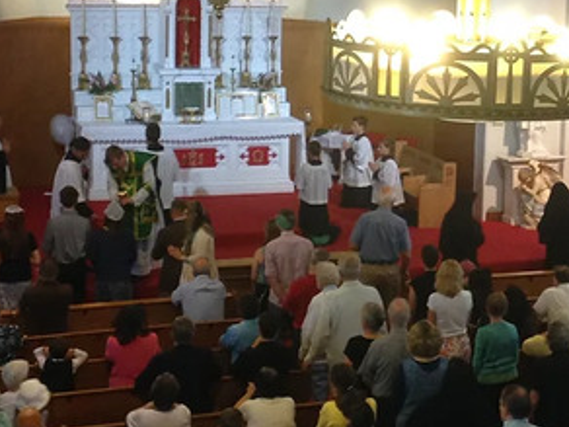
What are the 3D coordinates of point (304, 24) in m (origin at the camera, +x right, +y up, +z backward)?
(0.30, 2.78, -19.81)

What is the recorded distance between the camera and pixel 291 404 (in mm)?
8197

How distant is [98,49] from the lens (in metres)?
18.2

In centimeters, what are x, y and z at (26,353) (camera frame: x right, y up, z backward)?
(-185, -100, -1001)

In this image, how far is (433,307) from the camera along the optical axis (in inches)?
375

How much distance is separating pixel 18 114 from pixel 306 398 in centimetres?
989

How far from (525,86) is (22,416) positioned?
4051mm

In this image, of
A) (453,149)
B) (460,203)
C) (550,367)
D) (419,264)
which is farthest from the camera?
(453,149)

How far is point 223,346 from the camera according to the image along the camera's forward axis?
9.58 meters

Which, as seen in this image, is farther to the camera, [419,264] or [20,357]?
[419,264]

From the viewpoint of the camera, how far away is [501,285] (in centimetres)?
1224

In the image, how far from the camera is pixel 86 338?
10708 mm

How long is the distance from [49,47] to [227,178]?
121 inches

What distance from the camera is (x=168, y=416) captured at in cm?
803

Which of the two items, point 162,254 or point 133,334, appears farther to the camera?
point 162,254

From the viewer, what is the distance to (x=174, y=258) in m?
12.3

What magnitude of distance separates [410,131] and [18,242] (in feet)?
30.4

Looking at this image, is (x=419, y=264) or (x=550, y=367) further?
(x=419, y=264)

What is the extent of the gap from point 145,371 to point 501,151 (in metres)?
9.32

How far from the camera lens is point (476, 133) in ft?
56.1

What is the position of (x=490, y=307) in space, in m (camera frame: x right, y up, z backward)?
(1.32, -0.60, -8.66)

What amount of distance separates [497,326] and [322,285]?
1434mm

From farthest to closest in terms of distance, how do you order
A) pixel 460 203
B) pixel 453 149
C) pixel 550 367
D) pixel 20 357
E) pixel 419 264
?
pixel 453 149, pixel 419 264, pixel 460 203, pixel 20 357, pixel 550 367
